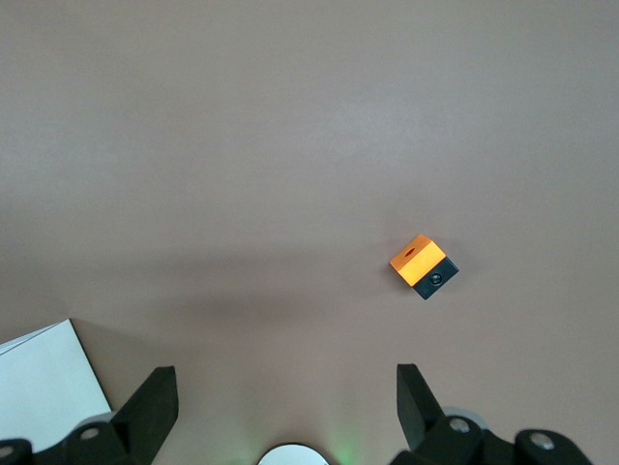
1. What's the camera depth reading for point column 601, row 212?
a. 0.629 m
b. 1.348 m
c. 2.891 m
a
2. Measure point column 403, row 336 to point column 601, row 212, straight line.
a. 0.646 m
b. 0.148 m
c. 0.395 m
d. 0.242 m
c
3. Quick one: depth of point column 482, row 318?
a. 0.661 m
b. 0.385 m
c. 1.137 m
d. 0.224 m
a
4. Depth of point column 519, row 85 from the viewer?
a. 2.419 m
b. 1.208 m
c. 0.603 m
c
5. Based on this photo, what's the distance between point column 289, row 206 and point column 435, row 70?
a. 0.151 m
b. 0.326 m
b
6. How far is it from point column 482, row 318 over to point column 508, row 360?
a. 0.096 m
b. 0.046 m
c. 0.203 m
a
